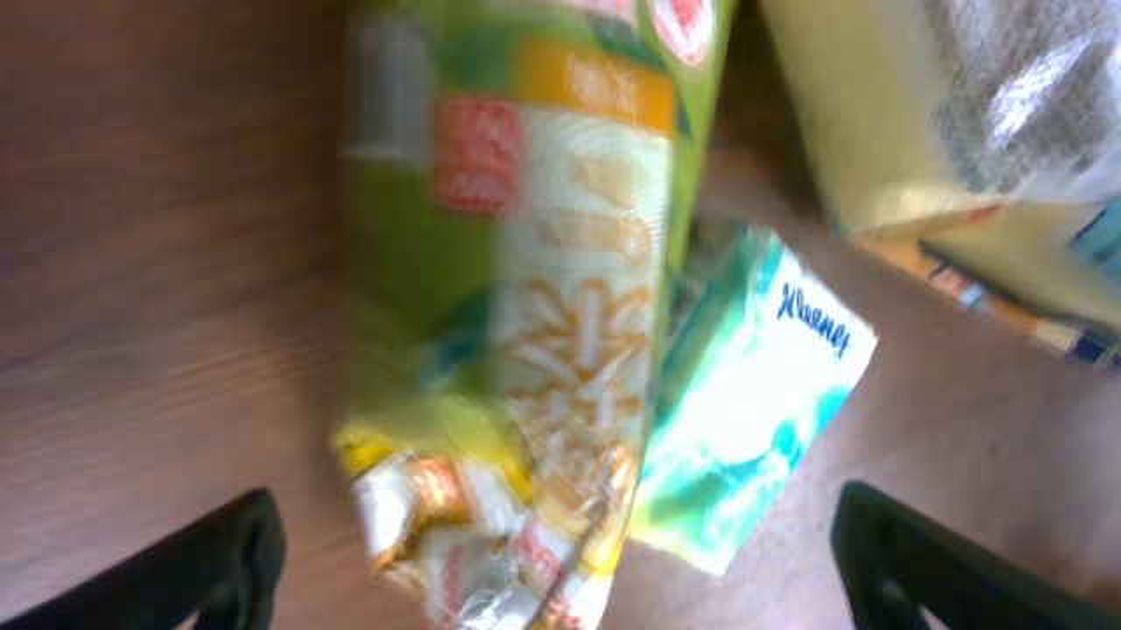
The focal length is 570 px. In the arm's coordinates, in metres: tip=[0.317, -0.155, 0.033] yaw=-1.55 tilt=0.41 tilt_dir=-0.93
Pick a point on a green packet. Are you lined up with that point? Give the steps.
Green packet: at (764, 364)
Where the gripper would land: (557, 517)
Error right in the picture ≈ 0.053 m
Error up in the picture ≈ 0.016 m
Picture right, in the arm's axes = (cos(yaw), sin(yaw)) = (cos(-1.55), sin(-1.55)) = (0.021, -1.000)
Picture up, in the arm's axes = (-sin(yaw), cos(yaw)) = (1.000, 0.021)
Move = error right · picture right + error up · picture up = 0.053 · (0.021, -1.000) + 0.016 · (1.000, 0.021) = (0.017, -0.053) m
Target = tip + move = (0.317, -0.155) + (0.017, -0.053) = (0.334, -0.208) m
Distance to move = √(0.017² + (-0.053)²) = 0.056 m
Lined up (within 0.02 m)? 0.056 ≥ 0.02, so no
